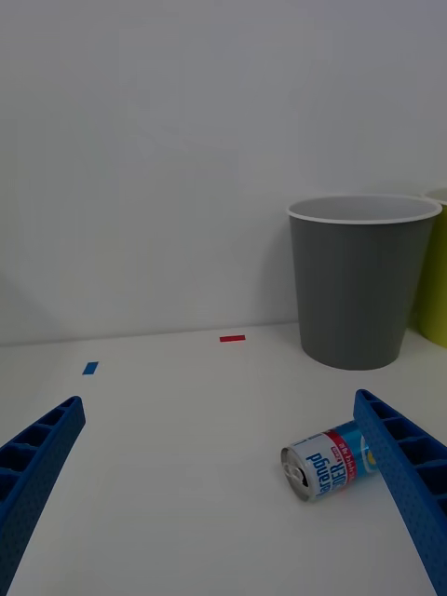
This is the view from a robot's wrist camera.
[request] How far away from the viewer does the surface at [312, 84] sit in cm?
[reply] approximately 54.7 cm
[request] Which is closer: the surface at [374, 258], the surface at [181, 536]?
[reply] the surface at [181, 536]
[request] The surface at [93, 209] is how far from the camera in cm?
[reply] approximately 60.6 cm
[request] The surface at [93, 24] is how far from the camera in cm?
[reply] approximately 50.5 cm
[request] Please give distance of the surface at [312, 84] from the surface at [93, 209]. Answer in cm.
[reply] approximately 39.5 cm
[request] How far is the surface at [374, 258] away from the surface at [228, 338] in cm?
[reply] approximately 30.0 cm
